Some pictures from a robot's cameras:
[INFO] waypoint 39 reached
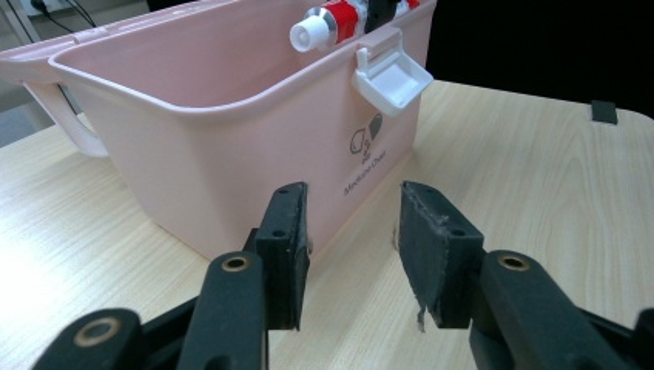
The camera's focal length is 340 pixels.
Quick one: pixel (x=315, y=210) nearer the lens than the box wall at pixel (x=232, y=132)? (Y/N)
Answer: N
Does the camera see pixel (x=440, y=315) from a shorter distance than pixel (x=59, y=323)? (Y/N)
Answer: Y
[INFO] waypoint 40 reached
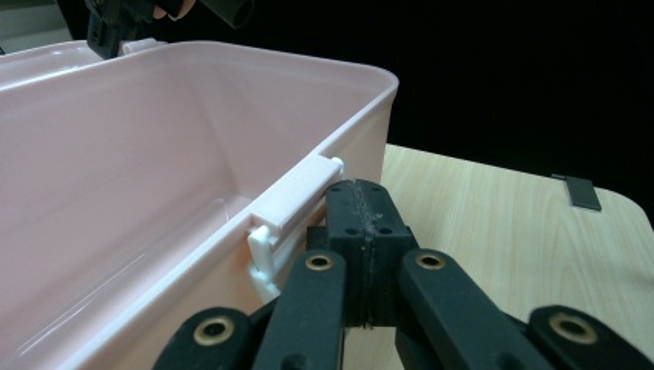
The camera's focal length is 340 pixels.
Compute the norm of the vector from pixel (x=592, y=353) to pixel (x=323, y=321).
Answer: 38 mm
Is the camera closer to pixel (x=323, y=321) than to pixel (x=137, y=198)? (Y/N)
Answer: Y
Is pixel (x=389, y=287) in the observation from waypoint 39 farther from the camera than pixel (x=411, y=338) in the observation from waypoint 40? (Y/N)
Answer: Y
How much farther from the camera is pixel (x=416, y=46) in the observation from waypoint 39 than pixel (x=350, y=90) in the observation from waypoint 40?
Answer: 43 mm
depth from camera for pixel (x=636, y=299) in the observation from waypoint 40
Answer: 214 mm
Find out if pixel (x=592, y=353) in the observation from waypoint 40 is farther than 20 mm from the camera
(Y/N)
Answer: Y
